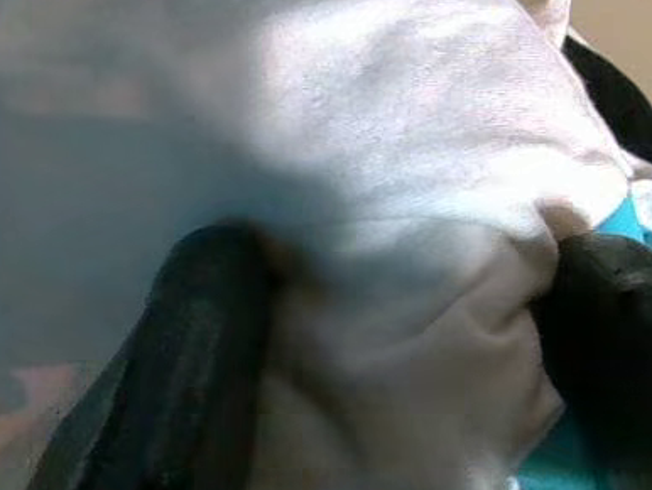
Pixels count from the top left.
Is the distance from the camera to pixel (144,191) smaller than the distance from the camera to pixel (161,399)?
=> No
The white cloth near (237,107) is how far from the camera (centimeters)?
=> 9.4
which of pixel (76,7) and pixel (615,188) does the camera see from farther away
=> pixel (76,7)
